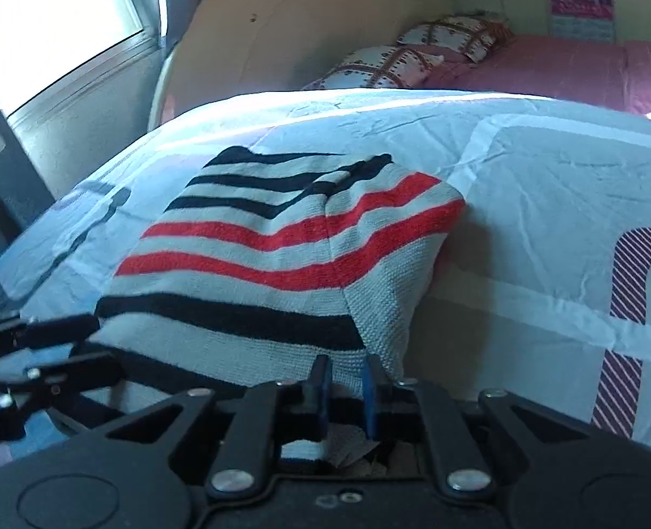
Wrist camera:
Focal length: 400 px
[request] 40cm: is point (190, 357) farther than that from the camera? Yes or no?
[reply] No.
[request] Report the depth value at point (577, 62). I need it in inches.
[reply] About 46.7in from the camera.
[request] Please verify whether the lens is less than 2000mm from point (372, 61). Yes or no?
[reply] Yes.
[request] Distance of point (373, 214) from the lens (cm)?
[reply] Approximately 23.9cm.
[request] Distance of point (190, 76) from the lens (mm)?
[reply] 984mm, roughly.
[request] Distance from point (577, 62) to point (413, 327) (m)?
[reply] About 1.557m.
